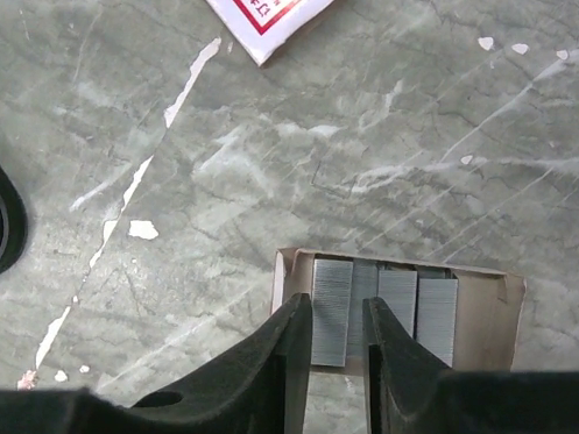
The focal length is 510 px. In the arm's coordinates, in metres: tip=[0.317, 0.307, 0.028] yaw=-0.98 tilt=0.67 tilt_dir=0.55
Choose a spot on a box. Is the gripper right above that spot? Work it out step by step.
Box: at (489, 287)
Where the gripper would land: (337, 295)
Error right in the picture ≈ 0.050 m
Error up in the picture ≈ 0.001 m
Picture right, in the arm's axes = (cos(yaw), sin(yaw)) = (cos(-0.98), sin(-0.98)) = (0.557, -0.830)
Picture up, in the arm's axes = (-sin(yaw), cos(yaw)) = (0.830, 0.557)
Move = error right × picture right + error up × picture up = 0.050 × (0.557, -0.830) + 0.001 × (0.830, 0.557) = (0.029, -0.041) m
Goal = tip + move = (0.317, 0.307) + (0.029, -0.041) = (0.346, 0.266) m
Distance to move = √(0.029² + (-0.041)²) = 0.050 m
Lined up (within 0.02 m)? 0.050 ≥ 0.02, so no
